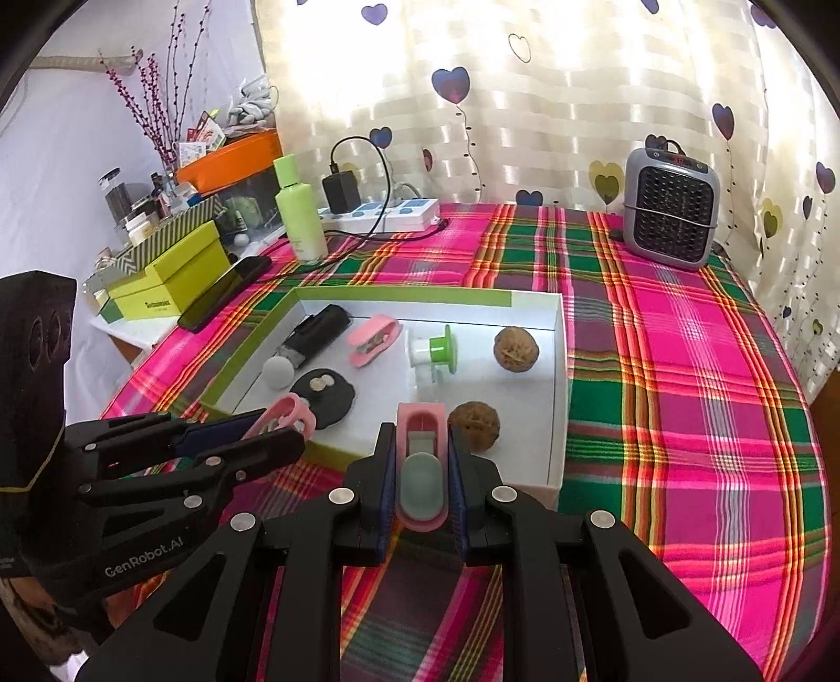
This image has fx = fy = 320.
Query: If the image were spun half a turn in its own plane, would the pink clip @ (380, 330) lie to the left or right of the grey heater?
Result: right
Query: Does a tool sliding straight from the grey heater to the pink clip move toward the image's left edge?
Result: yes
